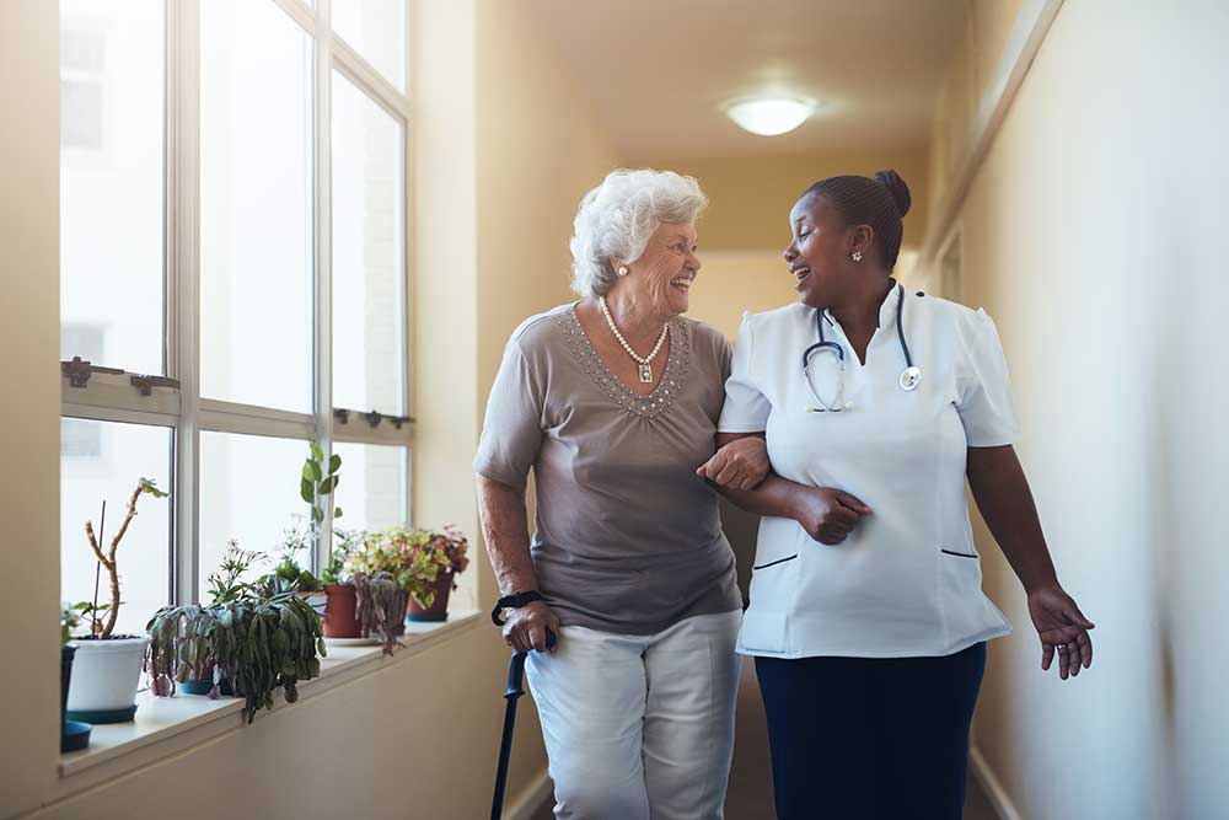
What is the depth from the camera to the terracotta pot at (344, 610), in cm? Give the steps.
Edge pixels: (341, 583), (341, 638)
Physical size parallel to the image plane ≈ 12.7 cm
Size in pixels = 638 - 583 = 55 px
Focal length ≈ 1240 px
Depth = focal length * physical size / size in pixels = 1240 * 12.7 / 55 = 286.3 cm
